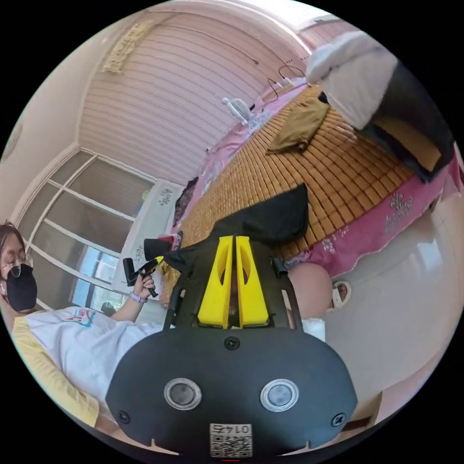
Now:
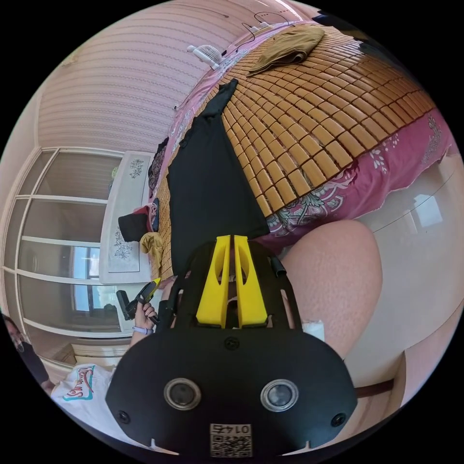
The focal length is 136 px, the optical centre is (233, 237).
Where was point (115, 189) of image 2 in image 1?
[144, 211]
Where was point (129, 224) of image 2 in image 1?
[153, 246]
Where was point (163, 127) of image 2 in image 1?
[194, 165]
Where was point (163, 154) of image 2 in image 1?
[192, 193]
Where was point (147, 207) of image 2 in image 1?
[172, 237]
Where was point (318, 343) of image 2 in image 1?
on the gripper
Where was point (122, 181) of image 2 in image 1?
[151, 205]
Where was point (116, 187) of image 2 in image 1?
[144, 209]
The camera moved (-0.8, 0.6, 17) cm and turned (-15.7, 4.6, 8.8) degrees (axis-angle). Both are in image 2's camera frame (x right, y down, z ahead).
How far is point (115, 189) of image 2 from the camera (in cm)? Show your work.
Same point in image 1: (144, 211)
Lens distortion: too large to triangulate
Estimated depth ≈ 120.0 cm
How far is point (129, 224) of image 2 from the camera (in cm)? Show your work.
Same point in image 1: (153, 246)
Lens distortion: too large to triangulate
Estimated depth ≈ 81.5 cm
